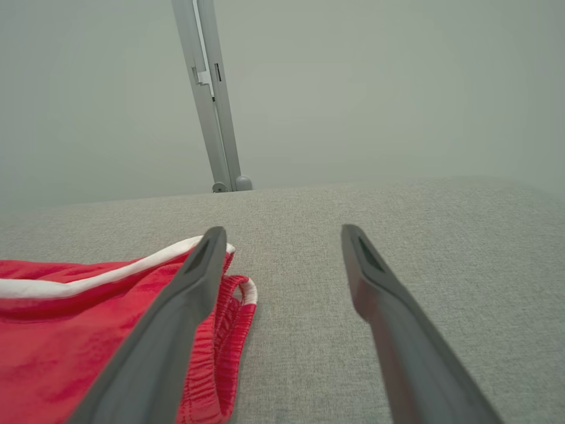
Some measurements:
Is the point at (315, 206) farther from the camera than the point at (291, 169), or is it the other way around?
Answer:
The point at (291, 169) sits farther back.
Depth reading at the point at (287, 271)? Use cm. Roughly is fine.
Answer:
It's 26 centimeters away.
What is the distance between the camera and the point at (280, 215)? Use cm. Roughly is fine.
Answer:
34 centimeters.
